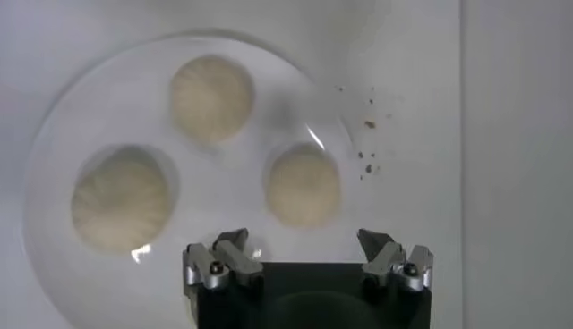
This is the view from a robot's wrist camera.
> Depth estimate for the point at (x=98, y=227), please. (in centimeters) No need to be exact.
26 cm.
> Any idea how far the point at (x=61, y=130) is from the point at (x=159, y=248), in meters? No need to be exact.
0.13 m.
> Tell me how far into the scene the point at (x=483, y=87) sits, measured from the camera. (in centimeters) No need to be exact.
42 cm.
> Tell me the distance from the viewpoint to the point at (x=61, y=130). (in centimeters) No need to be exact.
25 cm.
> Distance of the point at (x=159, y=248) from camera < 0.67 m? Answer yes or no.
Yes.
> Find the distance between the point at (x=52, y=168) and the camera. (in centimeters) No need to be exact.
25 cm.
